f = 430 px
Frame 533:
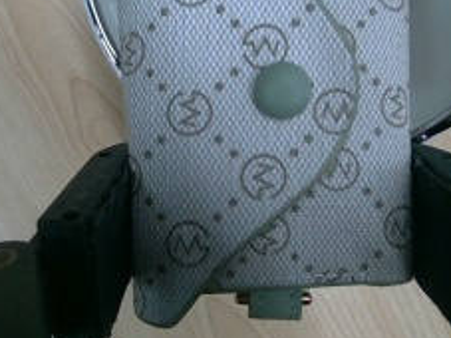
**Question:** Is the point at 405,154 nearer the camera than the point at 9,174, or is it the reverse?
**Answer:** the point at 405,154

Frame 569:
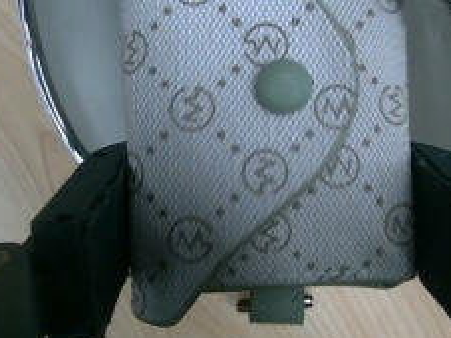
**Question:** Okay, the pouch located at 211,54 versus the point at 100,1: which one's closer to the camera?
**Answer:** the pouch located at 211,54

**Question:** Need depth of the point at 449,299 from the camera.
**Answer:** roughly 7.9 cm

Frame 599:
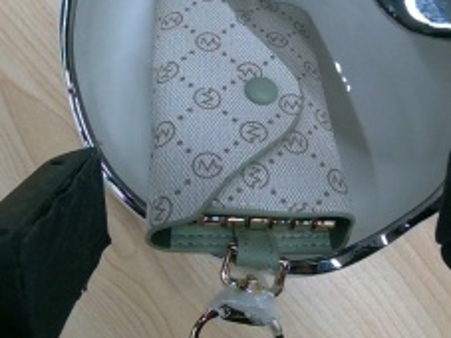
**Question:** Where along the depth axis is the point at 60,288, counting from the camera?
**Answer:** roughly 7.5 cm

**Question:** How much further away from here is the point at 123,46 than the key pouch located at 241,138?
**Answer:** roughly 3.3 cm

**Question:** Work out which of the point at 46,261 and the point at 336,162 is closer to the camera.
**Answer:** the point at 46,261

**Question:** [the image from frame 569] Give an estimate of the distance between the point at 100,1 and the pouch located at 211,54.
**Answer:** roughly 6.2 cm

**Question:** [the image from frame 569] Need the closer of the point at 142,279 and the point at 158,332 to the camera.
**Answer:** the point at 142,279

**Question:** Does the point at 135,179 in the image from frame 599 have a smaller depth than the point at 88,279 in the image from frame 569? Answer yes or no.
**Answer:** no

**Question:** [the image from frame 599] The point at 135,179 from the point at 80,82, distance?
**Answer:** roughly 3.8 cm

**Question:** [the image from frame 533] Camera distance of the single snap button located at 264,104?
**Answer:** roughly 8.1 cm

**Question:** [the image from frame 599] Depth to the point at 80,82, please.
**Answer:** roughly 13.6 cm

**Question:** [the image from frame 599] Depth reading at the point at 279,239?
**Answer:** roughly 11.1 cm

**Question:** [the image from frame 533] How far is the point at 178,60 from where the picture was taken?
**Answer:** roughly 8.1 cm

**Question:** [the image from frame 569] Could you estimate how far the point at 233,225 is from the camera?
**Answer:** roughly 8.3 cm

